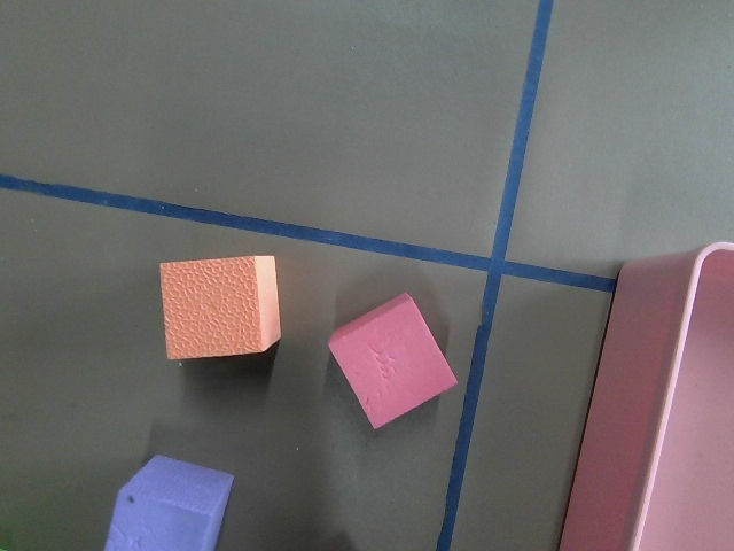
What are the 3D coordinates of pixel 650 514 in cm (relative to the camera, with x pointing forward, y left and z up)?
(39.1, -20.9, -17.8)

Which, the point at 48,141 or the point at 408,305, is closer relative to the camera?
the point at 408,305

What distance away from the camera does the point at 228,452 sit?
0.39 metres

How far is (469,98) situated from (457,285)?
135mm

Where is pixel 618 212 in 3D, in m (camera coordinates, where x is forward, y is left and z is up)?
(0.383, -0.181, 0.044)

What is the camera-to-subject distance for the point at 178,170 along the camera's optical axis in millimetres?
383

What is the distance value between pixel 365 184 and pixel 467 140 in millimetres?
80

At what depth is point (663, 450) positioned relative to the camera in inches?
15.33

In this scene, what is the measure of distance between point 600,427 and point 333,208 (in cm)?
24.1

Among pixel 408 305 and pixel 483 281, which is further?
pixel 483 281

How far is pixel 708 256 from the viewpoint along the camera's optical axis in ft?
1.01

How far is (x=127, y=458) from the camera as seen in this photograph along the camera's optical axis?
15.40 inches

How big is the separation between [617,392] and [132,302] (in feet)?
1.12

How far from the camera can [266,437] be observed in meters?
0.39

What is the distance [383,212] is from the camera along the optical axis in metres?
0.38

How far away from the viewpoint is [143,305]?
15.23 inches

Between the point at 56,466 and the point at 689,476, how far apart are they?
468 millimetres

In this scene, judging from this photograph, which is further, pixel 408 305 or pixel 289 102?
pixel 289 102

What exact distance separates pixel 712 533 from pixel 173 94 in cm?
50.9

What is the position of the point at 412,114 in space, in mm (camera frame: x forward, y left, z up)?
(381, -31, 115)

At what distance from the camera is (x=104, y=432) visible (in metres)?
0.39
